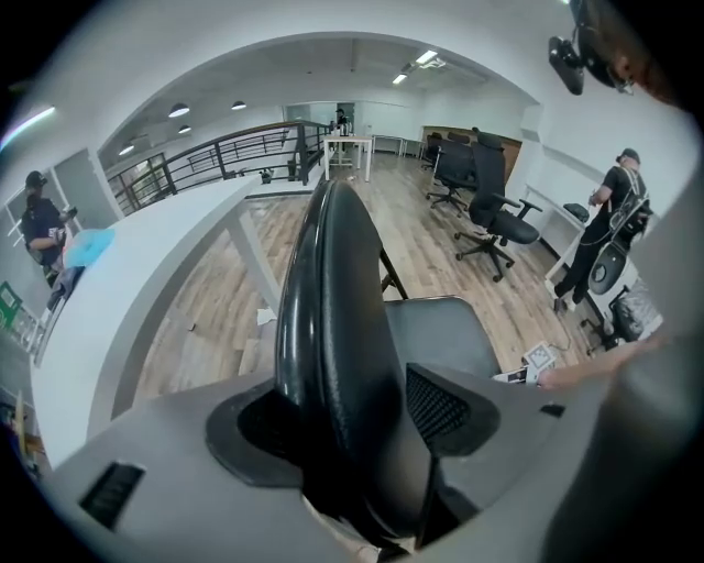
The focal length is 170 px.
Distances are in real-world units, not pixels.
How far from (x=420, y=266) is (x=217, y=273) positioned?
168.2 centimetres

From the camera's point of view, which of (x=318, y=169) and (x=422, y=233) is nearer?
(x=422, y=233)

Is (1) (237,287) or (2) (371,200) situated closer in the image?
(1) (237,287)

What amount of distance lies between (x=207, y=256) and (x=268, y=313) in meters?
1.06

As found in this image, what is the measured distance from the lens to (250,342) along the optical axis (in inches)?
32.51

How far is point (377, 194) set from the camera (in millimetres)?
2338

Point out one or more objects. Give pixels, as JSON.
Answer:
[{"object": "person", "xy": [611, 219]}]

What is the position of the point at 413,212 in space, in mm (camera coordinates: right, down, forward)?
(746, -898, 1958)

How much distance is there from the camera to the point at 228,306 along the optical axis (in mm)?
968

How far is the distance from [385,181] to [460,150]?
1.41m

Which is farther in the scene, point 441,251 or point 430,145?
point 430,145

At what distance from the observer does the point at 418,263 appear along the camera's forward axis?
130.9 cm

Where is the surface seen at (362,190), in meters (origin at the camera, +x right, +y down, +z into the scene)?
(0.128, -1.449, 2.403)

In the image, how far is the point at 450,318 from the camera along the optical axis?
510mm

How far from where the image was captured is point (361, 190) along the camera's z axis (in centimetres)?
240.1

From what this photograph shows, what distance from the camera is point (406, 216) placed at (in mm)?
1879

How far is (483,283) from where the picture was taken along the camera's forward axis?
3.947ft

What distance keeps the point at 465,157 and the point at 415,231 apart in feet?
5.28
